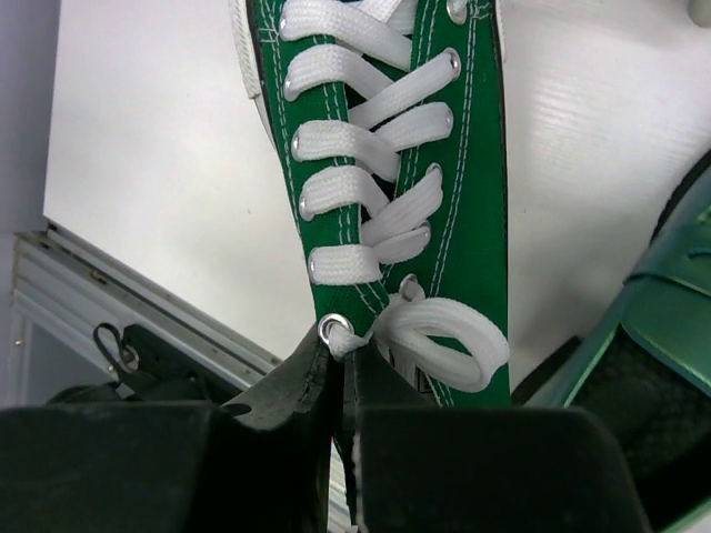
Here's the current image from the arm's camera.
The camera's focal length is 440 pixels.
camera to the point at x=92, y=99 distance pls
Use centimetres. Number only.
40.9
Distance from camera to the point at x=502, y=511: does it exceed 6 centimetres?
No
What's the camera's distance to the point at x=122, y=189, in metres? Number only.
0.414
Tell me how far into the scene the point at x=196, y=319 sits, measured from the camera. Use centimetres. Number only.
41.3
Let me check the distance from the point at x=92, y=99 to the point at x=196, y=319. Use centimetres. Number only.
22.9
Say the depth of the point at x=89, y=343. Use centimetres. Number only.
48.0
